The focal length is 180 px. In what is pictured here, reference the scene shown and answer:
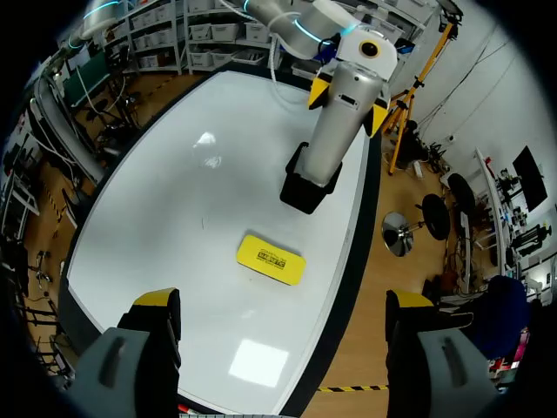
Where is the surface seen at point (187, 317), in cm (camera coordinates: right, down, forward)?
(-16.4, 17.8, 24.7)

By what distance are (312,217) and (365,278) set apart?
1.04 metres

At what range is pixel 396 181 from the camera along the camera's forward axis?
5.034 feet

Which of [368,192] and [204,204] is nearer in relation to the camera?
[204,204]

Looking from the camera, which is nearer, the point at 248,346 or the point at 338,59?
the point at 338,59

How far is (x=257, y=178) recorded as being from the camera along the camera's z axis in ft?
1.20

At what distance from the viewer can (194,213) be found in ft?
1.04

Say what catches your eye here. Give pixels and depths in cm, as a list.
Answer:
- eraser (271,258): 28.5 cm

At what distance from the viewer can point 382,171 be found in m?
1.55

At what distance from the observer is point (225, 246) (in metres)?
0.31

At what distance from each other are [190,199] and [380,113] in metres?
0.34

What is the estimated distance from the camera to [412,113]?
5.433 ft

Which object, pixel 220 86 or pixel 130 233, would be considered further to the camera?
pixel 220 86

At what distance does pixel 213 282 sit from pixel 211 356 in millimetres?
140

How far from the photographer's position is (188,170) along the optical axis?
35.0 centimetres

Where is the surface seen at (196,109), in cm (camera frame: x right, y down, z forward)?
(-24.9, -29.8, 42.3)

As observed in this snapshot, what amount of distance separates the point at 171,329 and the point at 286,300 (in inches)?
9.87

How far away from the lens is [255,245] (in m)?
0.29
